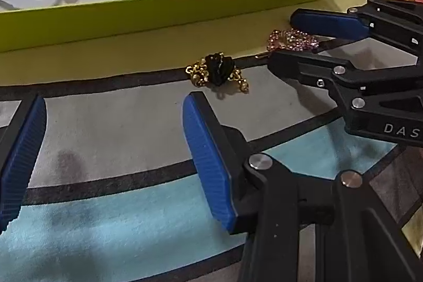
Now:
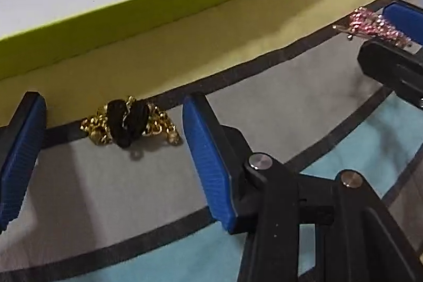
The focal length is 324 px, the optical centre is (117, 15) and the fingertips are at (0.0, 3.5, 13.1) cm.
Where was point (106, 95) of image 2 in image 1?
[200, 54]
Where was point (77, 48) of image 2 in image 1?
[185, 19]
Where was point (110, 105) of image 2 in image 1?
[207, 58]
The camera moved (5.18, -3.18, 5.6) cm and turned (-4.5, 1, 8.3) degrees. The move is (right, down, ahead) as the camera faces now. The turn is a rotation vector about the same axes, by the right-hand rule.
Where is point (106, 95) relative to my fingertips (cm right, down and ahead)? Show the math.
Same point in image 1: (200, 54)
Lens distortion: small
Corrected for the turn = (200, 54) rotated by (4.5, -1, -8.3) degrees = (197, 17)
Disparity in x = 197 − 106 = 91 px
Pixels from centre = 197 − 117 = 80 px
Depth = (focal length × move right − pixels from centre × move ahead) ÷ disparity = (324 × 5.18 − 80 × 5.6) ÷ 91 = (1678.32 − 448) ÷ 91 = 1230.32 ÷ 91 = 13.5 cm
Right of the camera = (x − centre x) × depth ÷ focal length = (106 − 117) × 13.5 ÷ 324 = -0.5 cm
Down from the camera = (y − centre y) × depth ÷ focal length = (95 − 15) × 13.5 ÷ 324 = 3.3 cm
Offset = (right, down, depth) − fingertips = (-0.5, 3.3, 13.5) − (0.0, 3.5, 13.1) = (-0.5, -0.2, 0.4) cm
Between the fingers? yes
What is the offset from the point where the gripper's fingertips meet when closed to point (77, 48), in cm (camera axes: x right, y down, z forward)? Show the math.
Same point in image 1: (185, 19)
Lens distortion: small
Corrected for the turn = (185, 19) rotated by (4.5, -1, -8.3) degrees = (177, -16)
Disparity in x = 177 − 77 = 100 px
Pixels from centre = 177 − 117 = 60 px
Depth = (focal length × move right − pixels from centre × move ahead) ÷ disparity = (324 × 5.18 − 60 × 5.6) ÷ 100 = (1678.32 − 336) ÷ 100 = 1342.32 ÷ 100 = 13.4 cm
Right of the camera = (x − centre x) × depth ÷ focal length = (77 − 117) × 13.4 ÷ 324 = -1.7 cm
Down from the camera = (y − centre y) × depth ÷ focal length = (48 − 15) × 13.4 ÷ 324 = 1.4 cm
Offset = (right, down, depth) − fingertips = (-1.7, 1.4, 13.4) − (0.0, 3.5, 13.1) = (-1.7, -2.1, 0.3) cm
Between the fingers? no
